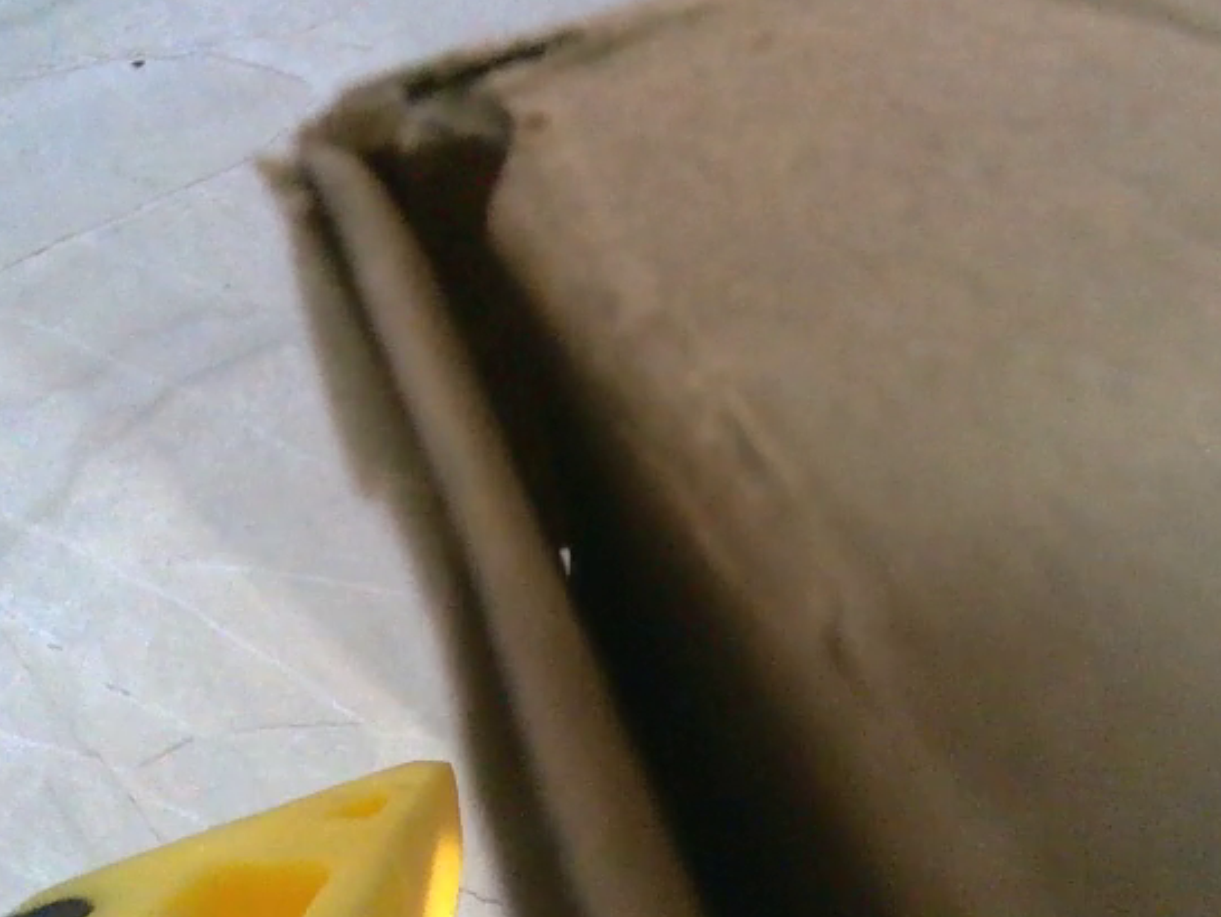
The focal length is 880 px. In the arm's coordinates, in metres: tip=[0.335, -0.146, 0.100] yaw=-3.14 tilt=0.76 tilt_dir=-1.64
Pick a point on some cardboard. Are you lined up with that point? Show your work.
Cardboard: pixel (893, 287)
Spot straight below the gripper: (603, 787)
Offset right in the picture: about 0.065 m
Offset up in the picture: about 0.106 m
Picture right, in the arm's axes = (cos(yaw), sin(yaw)) = (cos(-3.14), sin(-3.14)) = (-1.000, -0.002)
Picture up, in the arm's axes = (-sin(yaw), cos(yaw)) = (0.002, -1.000)
Move = offset right * picture right + offset up * picture up = 0.065 * (-1.000, -0.002) + 0.106 * (0.002, -1.000) = (-0.065, -0.106) m
Goal = tip + move = (0.335, -0.146) + (-0.065, -0.106) = (0.270, -0.252) m
Distance to move = sqrt((-0.065)^2 + (-0.106)^2) = 0.124 m
Lined up (within 0.02 m)? 0.124 >= 0.02, so no
